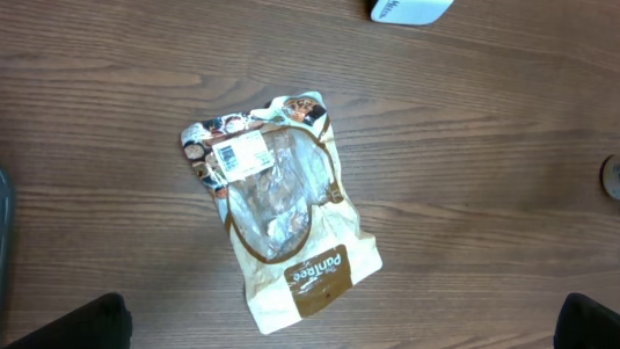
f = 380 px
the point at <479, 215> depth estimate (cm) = 47
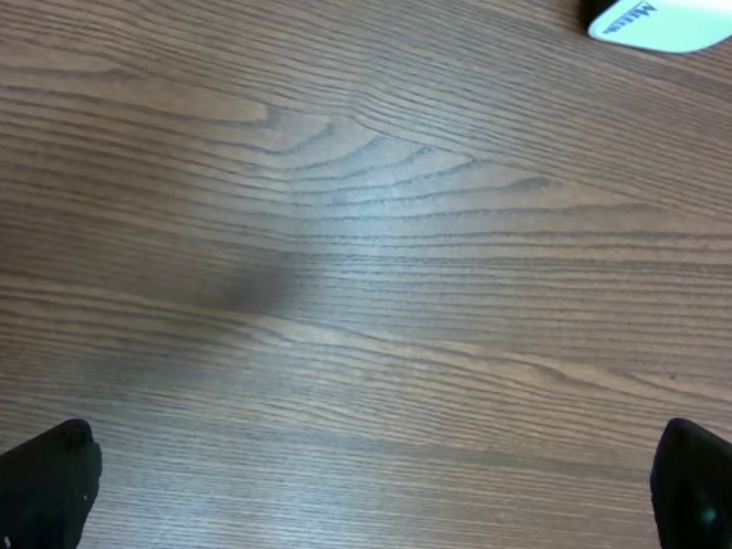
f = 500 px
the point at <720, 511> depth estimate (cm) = 8
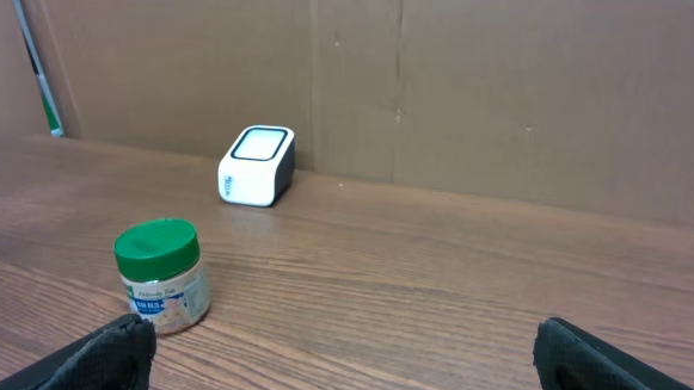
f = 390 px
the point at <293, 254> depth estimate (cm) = 46
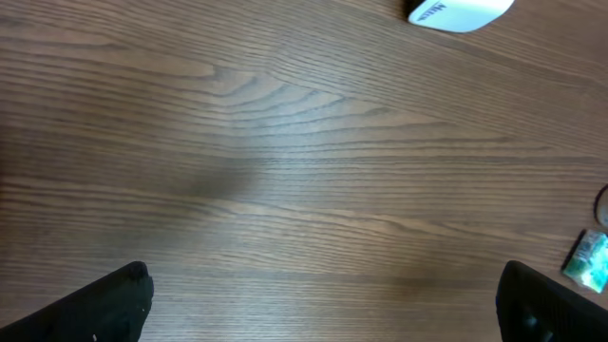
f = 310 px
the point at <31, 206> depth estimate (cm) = 25
